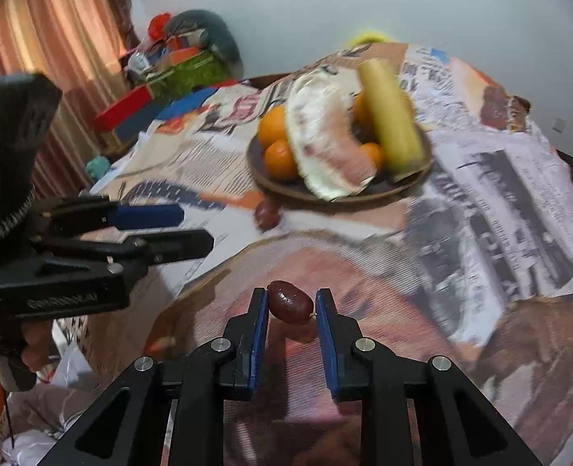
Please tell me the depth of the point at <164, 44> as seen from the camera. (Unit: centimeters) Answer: In this image, the depth of the point at <164, 44> is roughly 125.7cm.
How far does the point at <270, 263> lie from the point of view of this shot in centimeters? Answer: The point at <270, 263> has a depth from the camera of 17.4cm.
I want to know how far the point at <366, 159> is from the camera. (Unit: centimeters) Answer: Looking through the camera, the point at <366, 159> is about 18.5cm away.
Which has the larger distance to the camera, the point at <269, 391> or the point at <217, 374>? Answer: Measured from the camera, the farther of the point at <269, 391> and the point at <217, 374> is the point at <269, 391>.
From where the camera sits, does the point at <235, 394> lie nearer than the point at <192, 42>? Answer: Yes
